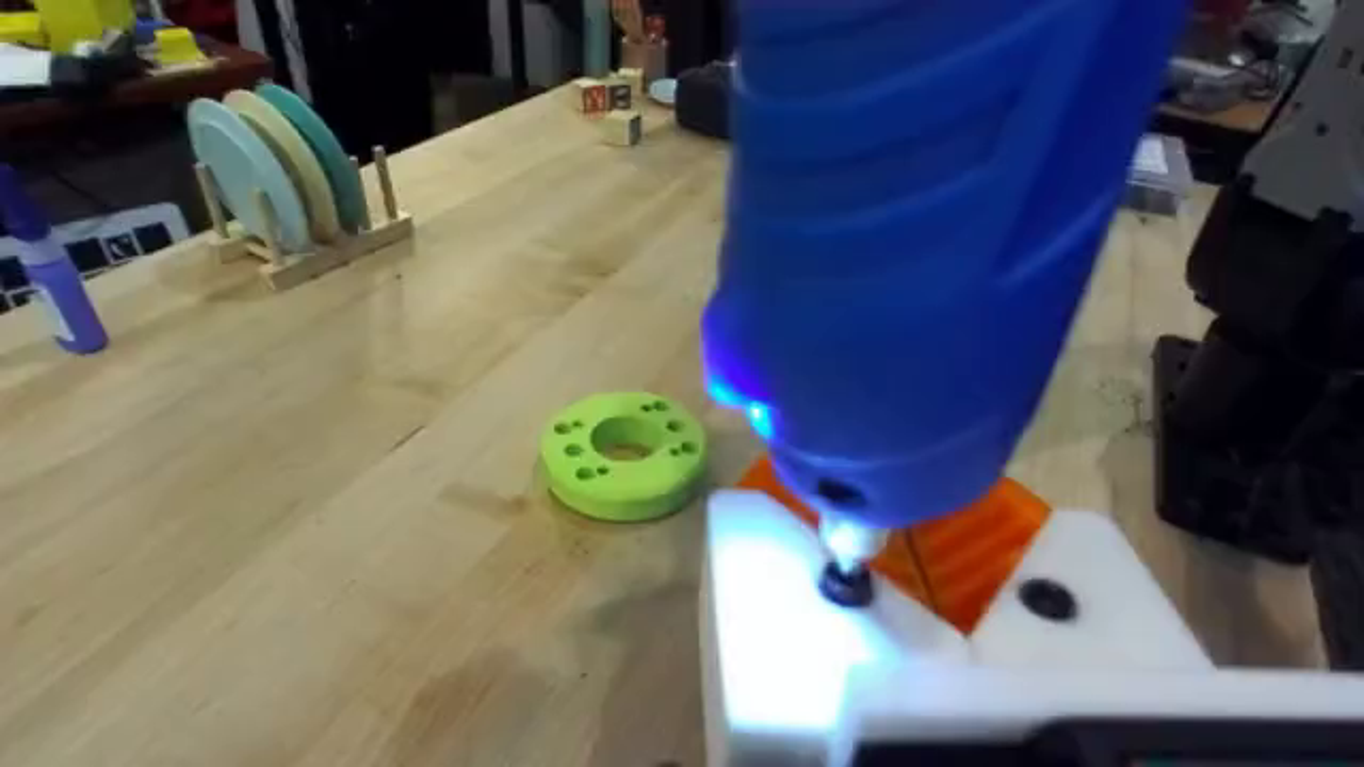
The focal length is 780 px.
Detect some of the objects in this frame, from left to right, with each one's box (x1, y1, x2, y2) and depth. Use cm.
1. purple bottle: [0, 164, 109, 354]; 46.2 cm
2. plate: [188, 98, 309, 251]; 52.6 cm
3. plate: [224, 89, 341, 243]; 52.8 cm
4. plate: [256, 83, 367, 232]; 57.0 cm
5. green ring: [541, 392, 708, 522]; 42.6 cm
6. wooden letter block: [569, 79, 610, 115]; 91.3 cm
7. wooden letter block: [601, 111, 642, 147]; 82.5 cm
8. plate: [648, 79, 678, 107]; 96.7 cm
9. clear plastic container: [1123, 134, 1194, 215]; 74.2 cm

